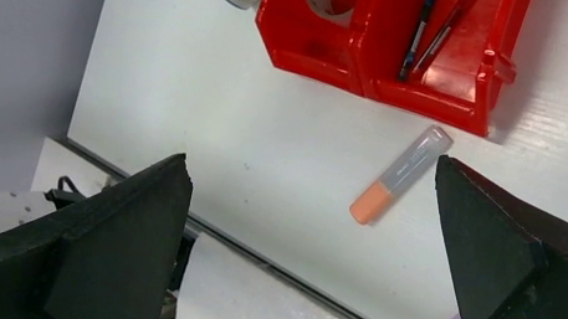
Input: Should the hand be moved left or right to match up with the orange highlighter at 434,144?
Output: right
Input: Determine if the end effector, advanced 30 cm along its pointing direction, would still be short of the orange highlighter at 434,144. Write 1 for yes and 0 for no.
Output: 0
